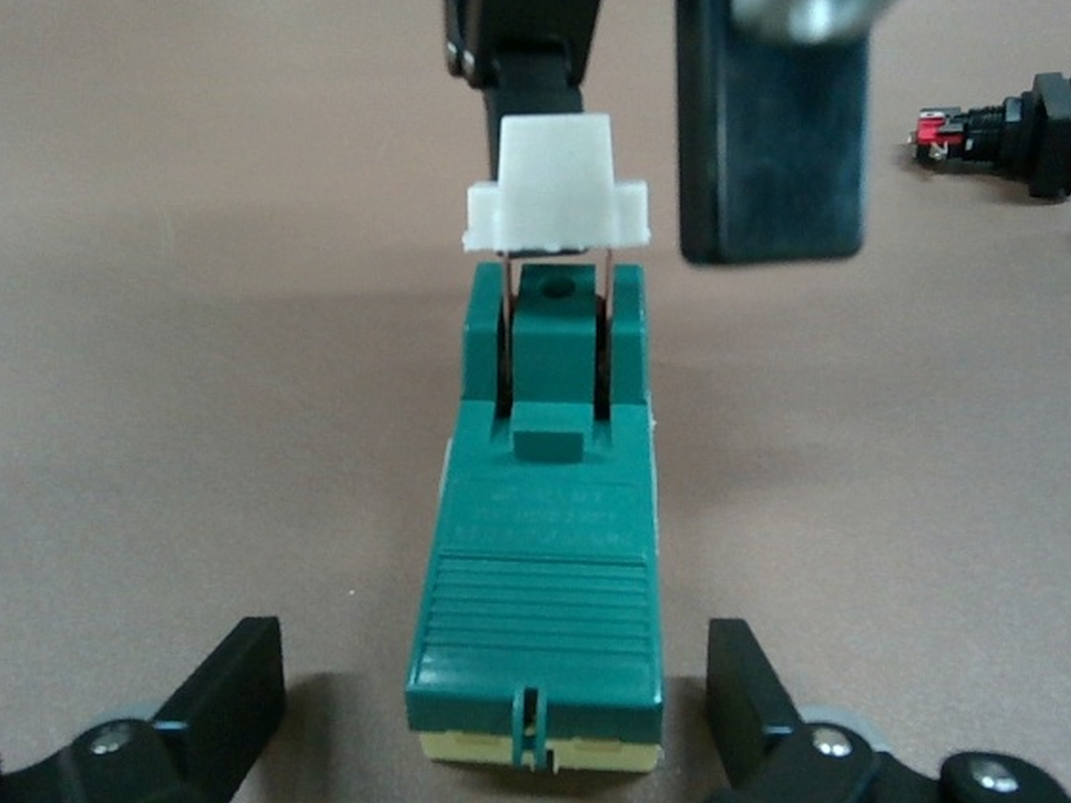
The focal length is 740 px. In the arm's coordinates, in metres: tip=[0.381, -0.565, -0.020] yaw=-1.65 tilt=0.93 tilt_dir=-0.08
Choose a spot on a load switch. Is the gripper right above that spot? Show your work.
Load switch: at (545, 549)
Spot straight below the gripper: (495, 664)
Offset right in the picture ≈ 0.012 m
Offset up in the picture ≈ 0.001 m
Picture right, in the arm's axes = (cos(yaw), sin(yaw)) = (cos(-1.65), sin(-1.65)) = (-0.079, -0.997)
Picture up, in the arm's axes = (-sin(yaw), cos(yaw)) = (0.997, -0.079)
Move = offset right × picture right + offset up × picture up = 0.012 × (-0.079, -0.997) + 0.001 × (0.997, -0.079) = (0.000, -0.012) m
Goal = tip + move = (0.381, -0.565) + (0.000, -0.012) = (0.381, -0.577) m
Distance to move = √(0.000² + (-0.012)²) = 0.012 m
Lined up (within 0.02 m)? 0.012 < 0.02, so yes
